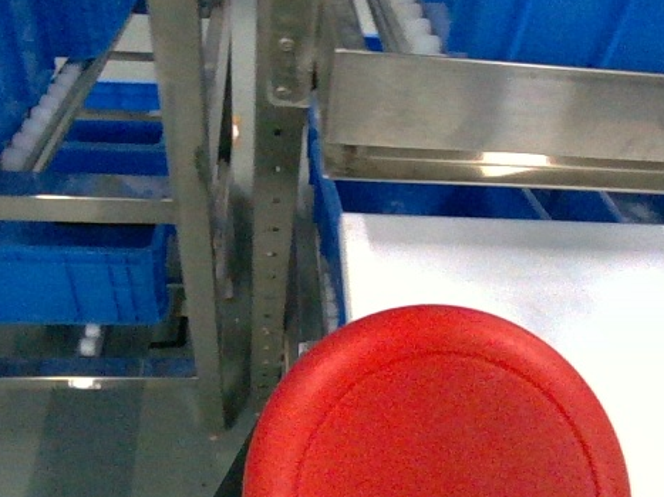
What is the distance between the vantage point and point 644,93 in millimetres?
405

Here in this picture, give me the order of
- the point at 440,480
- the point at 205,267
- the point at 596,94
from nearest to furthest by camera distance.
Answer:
1. the point at 440,480
2. the point at 596,94
3. the point at 205,267

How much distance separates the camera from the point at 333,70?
1.252 ft

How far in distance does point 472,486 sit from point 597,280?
508mm

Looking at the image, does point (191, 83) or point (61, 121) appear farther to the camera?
point (61, 121)

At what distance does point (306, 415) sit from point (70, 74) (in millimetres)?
865

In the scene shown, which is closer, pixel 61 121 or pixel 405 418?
pixel 405 418

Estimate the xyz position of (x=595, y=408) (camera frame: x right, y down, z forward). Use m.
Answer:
(0.030, 0.018, 0.065)

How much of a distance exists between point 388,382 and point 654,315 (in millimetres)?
517

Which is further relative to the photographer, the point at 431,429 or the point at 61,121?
the point at 61,121

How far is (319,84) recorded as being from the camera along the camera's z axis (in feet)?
1.507

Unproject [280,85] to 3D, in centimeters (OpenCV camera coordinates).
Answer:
(-4.8, -15.1, 54.1)

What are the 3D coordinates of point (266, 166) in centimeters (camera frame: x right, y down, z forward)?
(-7.1, -8.8, 62.4)

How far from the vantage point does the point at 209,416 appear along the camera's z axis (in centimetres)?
102.6

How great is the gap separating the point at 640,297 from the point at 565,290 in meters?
0.070

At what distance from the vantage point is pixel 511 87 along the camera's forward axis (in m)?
0.395

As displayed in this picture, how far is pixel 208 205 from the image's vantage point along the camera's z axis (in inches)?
24.68

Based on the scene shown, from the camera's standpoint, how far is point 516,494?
61 millimetres

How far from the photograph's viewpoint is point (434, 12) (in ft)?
1.556

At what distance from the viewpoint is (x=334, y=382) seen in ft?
0.208

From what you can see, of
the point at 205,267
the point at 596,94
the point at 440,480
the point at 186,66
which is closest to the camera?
the point at 440,480

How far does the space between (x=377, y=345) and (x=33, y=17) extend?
0.803 meters
